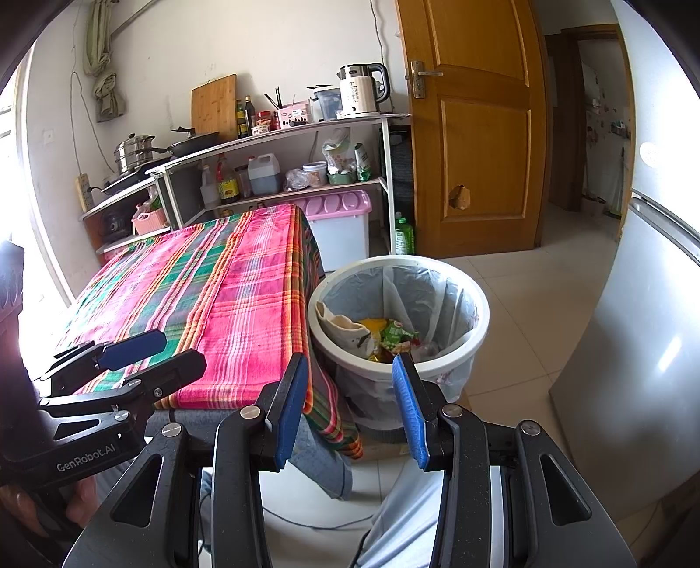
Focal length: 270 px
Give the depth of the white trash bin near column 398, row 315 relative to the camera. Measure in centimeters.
~47.7 cm
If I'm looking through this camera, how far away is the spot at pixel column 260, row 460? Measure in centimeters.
~6.3 cm
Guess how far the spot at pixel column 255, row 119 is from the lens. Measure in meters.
~1.149 m
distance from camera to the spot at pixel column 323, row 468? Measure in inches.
~10.0 in
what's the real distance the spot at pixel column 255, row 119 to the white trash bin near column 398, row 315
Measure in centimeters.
~131.2 cm
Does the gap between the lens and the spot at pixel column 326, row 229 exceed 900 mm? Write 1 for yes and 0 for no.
1
